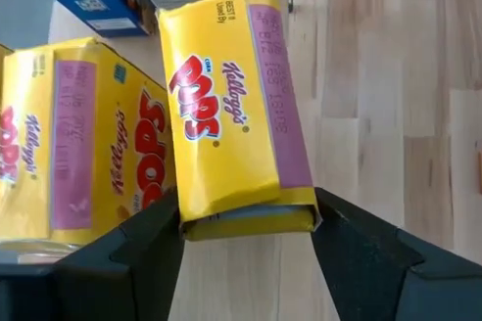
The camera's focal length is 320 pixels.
distance, fingertips to the yellow cereal box at [247, 197]: 3 centimetres
